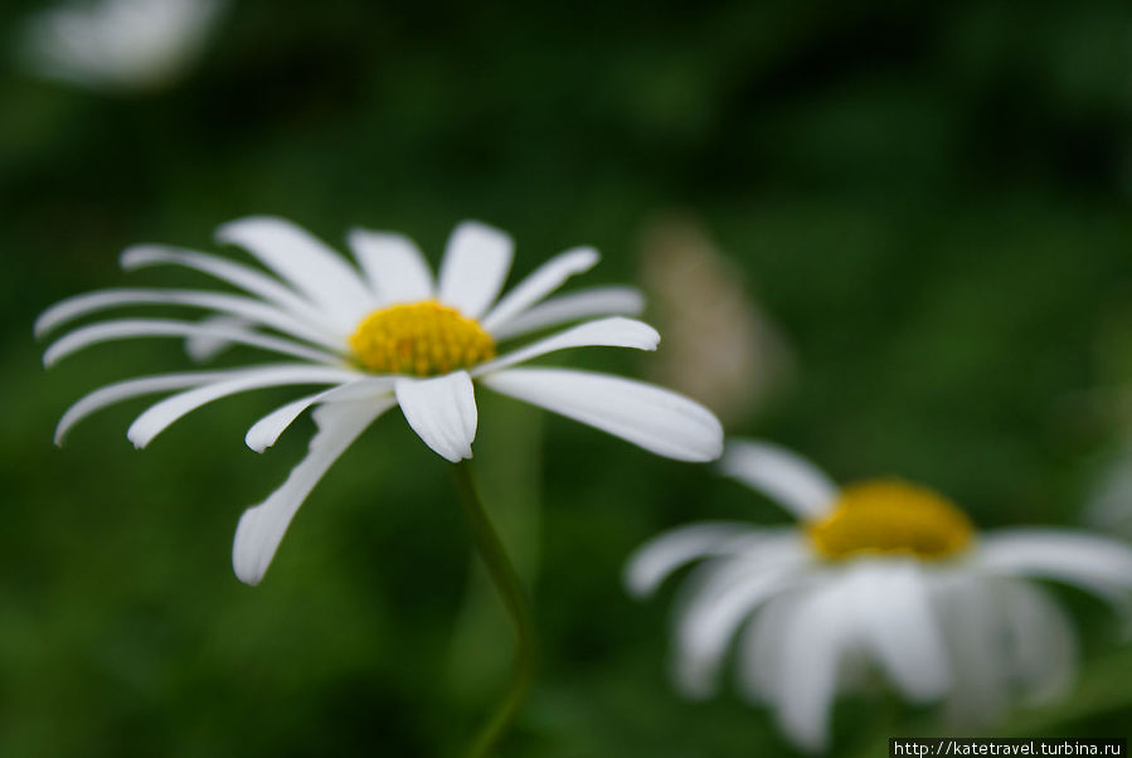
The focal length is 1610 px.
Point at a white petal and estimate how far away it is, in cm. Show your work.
Position in the image: (179, 300)
Edge pixels: (45, 310), (338, 343)
Size in the image = sqrt((338 - 45)^2 + (343 - 310)^2) = 295 px
True size ≈ 2.7 cm
Distance = focal length * true size / size in the image = 1610 * 2.7 / 295 = 14.7 cm
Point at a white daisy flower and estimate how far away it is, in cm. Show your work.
Position in the image: (378, 349)
Edge pixels: (35, 329), (715, 419)
Size in the image = sqrt((715 - 35)^2 + (419 - 329)^2) = 686 px
True size ≈ 6.3 cm
Distance = focal length * true size / size in the image = 1610 * 6.3 / 686 = 14.8 cm
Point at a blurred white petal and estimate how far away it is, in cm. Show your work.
Position in the image: (297, 486)
Edge pixels: (236, 574), (367, 401)
Size in the image = sqrt((367 - 236)^2 + (574 - 401)^2) = 217 px
True size ≈ 1.7 cm
Distance = focal length * true size / size in the image = 1610 * 1.7 / 217 = 12.6 cm
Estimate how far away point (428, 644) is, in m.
0.22
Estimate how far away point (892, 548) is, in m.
0.19
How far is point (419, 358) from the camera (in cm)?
14.5
